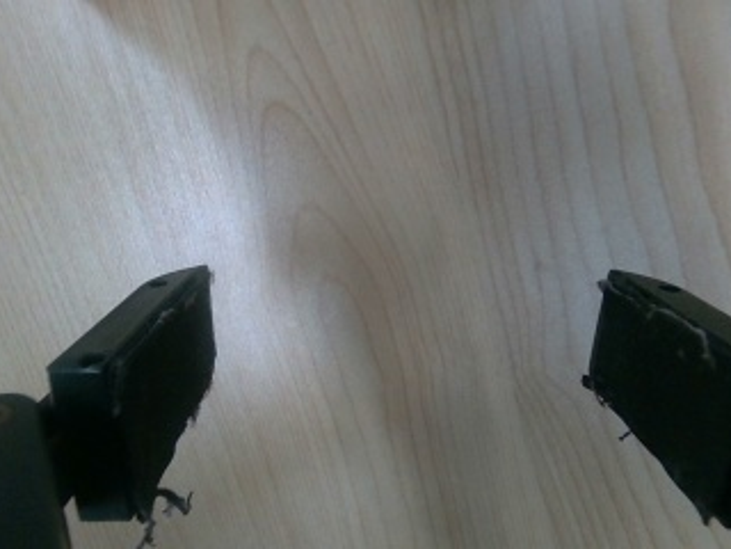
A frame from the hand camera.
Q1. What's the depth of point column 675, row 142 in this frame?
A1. 14.4 cm

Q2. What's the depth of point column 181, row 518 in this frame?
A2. 15.8 cm

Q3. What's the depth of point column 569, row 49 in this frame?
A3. 13.9 cm

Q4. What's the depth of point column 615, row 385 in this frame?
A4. 9.3 cm

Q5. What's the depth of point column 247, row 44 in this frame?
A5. 13.5 cm

